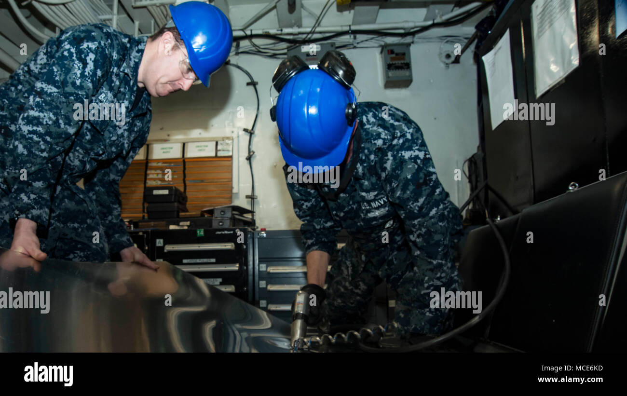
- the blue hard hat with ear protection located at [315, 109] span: 307mm.
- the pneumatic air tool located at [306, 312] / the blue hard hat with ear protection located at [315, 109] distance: 500mm.
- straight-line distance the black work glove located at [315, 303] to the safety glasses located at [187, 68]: 699mm.
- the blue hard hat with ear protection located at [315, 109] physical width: 213mm.
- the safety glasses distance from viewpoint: 1220mm.
